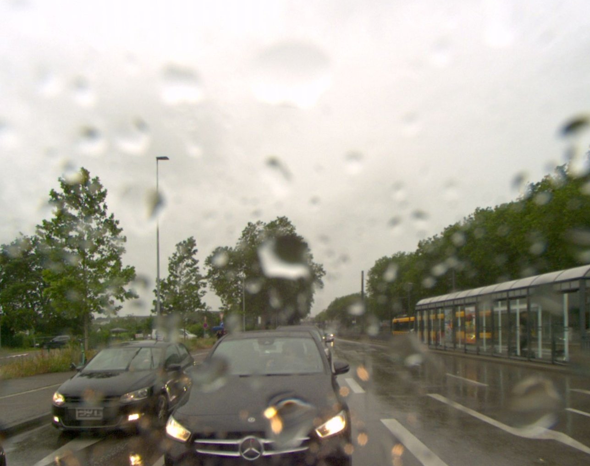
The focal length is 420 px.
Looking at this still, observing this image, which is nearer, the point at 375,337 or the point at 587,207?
the point at 587,207

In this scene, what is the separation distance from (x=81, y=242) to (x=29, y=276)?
45.7 metres

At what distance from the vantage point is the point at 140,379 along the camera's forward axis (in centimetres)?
675

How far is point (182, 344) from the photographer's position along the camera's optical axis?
27877 mm

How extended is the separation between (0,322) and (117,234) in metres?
42.9

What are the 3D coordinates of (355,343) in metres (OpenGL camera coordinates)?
(8.19, -14.87, -54.75)

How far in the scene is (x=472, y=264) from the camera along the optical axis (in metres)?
58.6

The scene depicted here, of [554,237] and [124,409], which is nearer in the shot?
[124,409]

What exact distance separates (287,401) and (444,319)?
2046cm

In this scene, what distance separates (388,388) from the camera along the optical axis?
1040cm

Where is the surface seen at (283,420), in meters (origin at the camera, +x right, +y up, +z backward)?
(-0.10, -1.61, -3.36)

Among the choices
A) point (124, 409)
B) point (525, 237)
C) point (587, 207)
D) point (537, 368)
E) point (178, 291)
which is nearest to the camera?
point (124, 409)

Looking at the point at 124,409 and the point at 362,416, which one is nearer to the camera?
the point at 124,409

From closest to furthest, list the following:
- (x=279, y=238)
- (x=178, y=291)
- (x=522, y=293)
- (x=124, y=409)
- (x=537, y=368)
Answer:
(x=124, y=409)
(x=537, y=368)
(x=522, y=293)
(x=178, y=291)
(x=279, y=238)

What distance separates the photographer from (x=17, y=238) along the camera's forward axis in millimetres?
60876

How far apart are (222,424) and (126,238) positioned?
18.1 meters

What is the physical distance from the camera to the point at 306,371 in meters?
5.67

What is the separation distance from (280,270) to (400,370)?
139ft

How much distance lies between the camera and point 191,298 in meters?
30.8

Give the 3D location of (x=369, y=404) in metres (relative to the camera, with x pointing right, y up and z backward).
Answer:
(1.59, -3.59, -8.27)

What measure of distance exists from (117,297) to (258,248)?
37352 mm

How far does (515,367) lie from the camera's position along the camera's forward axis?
13833 millimetres

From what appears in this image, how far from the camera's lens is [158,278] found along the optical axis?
25.6 meters
